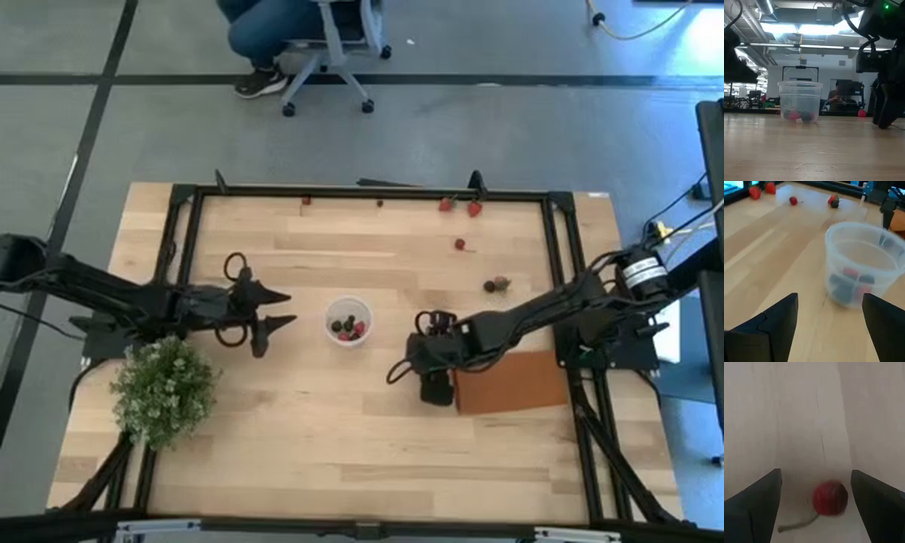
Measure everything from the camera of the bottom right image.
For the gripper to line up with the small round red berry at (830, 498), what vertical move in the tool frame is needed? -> 0.3 inches down
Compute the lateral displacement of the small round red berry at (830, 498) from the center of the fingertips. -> 0.3 inches right
